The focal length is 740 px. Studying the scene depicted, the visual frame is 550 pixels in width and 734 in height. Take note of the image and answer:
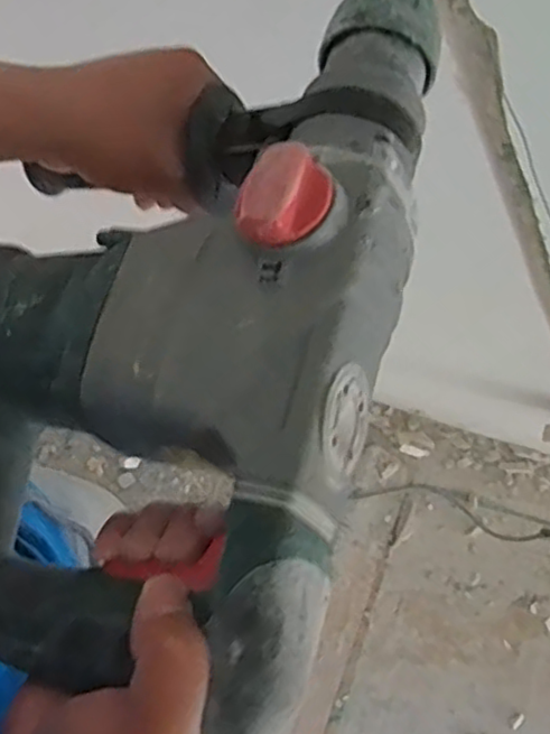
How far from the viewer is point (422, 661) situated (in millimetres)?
1350

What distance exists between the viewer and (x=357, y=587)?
137.6 centimetres

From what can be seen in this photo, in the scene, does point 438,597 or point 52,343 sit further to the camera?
point 438,597

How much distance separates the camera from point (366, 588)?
1.380m

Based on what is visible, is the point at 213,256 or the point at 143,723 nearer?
the point at 143,723

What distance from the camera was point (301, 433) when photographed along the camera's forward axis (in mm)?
270

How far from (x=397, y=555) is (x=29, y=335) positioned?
3.853 feet

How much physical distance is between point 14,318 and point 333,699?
118.6 centimetres

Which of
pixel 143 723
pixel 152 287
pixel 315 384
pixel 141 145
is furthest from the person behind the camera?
pixel 141 145

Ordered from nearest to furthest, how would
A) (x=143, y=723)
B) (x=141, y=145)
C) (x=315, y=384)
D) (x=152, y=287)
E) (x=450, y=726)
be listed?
(x=143, y=723)
(x=315, y=384)
(x=152, y=287)
(x=141, y=145)
(x=450, y=726)

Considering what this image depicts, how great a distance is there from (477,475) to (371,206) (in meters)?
1.229

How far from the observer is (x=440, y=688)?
52.86 inches

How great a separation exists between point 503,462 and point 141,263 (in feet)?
4.129

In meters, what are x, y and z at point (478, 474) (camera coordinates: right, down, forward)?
(0.392, 0.207, 1.449)

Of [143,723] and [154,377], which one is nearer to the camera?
[143,723]

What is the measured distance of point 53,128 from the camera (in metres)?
0.353

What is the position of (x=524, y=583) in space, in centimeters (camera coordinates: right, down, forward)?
(46.5, 40.3, 140.7)

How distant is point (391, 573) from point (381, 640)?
12.0 centimetres

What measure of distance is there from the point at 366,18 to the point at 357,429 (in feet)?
0.640

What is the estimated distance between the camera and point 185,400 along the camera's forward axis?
0.938 feet

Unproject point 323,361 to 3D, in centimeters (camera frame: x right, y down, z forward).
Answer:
(1.8, -0.2, 27.8)

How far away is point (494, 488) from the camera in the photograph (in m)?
1.440

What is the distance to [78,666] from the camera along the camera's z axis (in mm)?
269
